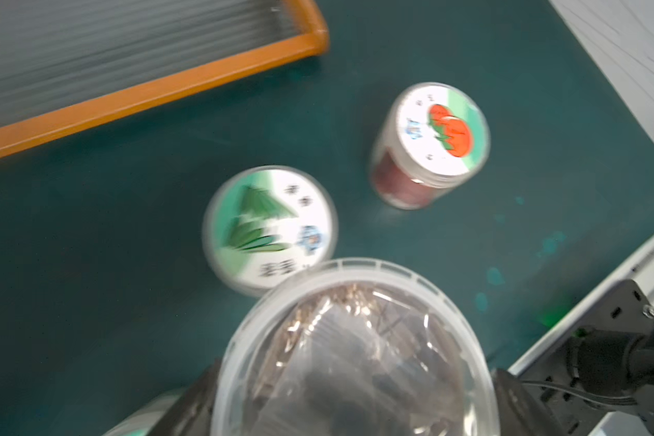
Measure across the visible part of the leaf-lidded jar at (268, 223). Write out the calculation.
Actual size ≈ 8.7 cm
Endpoints: (206, 257), (326, 193)
Size in the image = √((326 − 206)² + (257 − 193)²) = 136 px
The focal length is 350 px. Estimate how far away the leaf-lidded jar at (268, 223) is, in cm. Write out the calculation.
Distance = focal length × actual size / size in the image = 350 × 8.7 / 136 = 22.4 cm
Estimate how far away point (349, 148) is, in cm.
35.5
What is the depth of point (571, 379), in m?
0.331
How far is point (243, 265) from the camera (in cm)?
22.2
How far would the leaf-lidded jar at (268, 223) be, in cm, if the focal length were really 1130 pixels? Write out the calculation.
Distance = focal length × actual size / size in the image = 1130 × 8.7 / 136 = 72.3 cm
